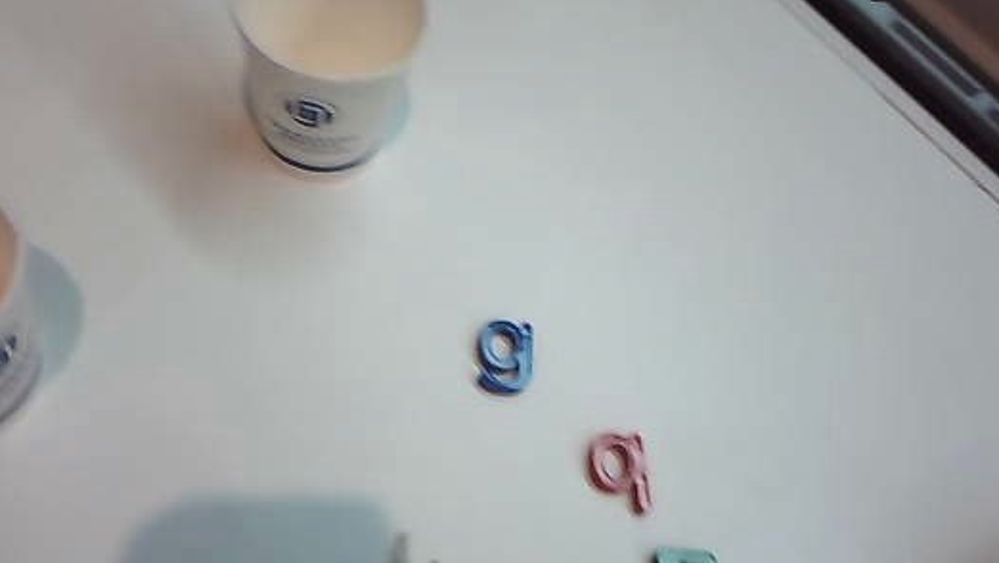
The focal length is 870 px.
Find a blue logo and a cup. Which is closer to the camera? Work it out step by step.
Blue logo: pixel (307, 112), depth: about 33.0 cm
Cup: pixel (328, 12), depth: about 36.4 cm
Compare the depths: 33.0 < 36.4
Closer: blue logo
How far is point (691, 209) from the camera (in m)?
0.42
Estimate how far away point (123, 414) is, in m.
0.32
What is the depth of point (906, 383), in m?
0.41
